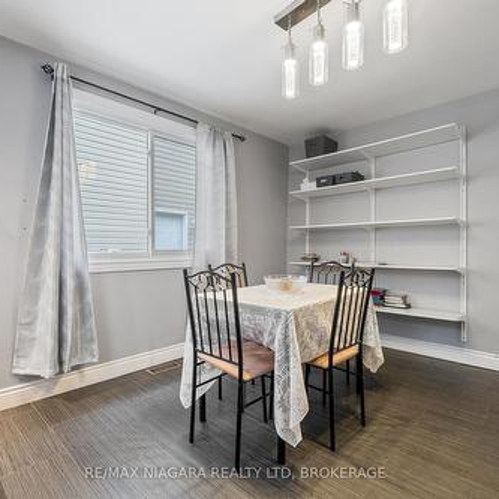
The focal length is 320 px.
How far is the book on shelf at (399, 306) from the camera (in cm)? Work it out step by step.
Edges: (384, 306), (411, 306)
Actual size ~ 28.1 cm
Size in pixels = 411 - 384 = 27 px
Depth = focal length * actual size / size in pixels = 320 * 28.1 / 27 = 333.0 cm
